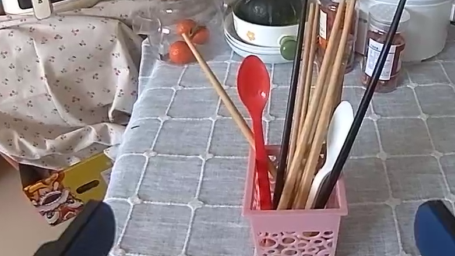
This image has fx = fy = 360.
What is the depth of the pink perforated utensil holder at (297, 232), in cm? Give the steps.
Physical span ~ 7.1 cm
Opposite edges: (247, 222), (340, 227)
Span in pixels = sqrt((340 - 247)**2 + (227 - 222)**2) = 93 px
Distance from the camera = focal length * physical span / span in pixels = 360 * 7.1 / 93 = 27.5 cm
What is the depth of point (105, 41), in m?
0.606
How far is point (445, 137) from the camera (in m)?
0.428
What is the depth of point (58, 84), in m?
0.604
